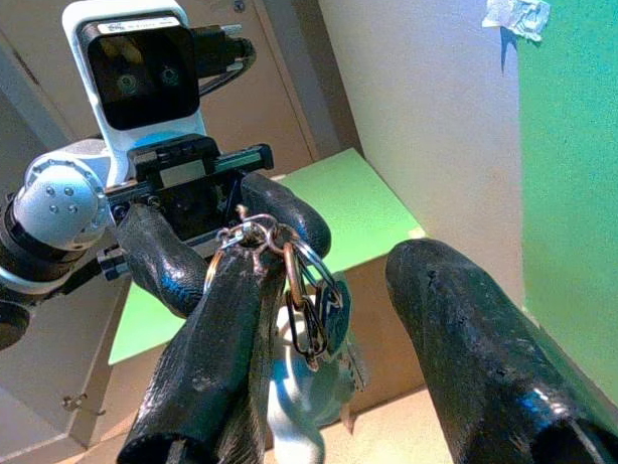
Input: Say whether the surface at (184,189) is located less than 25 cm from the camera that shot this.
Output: yep
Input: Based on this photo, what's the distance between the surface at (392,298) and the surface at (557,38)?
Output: approx. 22.5 cm
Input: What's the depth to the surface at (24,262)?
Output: approx. 26.9 cm
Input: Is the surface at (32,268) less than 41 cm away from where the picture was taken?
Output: yep
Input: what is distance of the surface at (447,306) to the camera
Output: approx. 7.3 cm
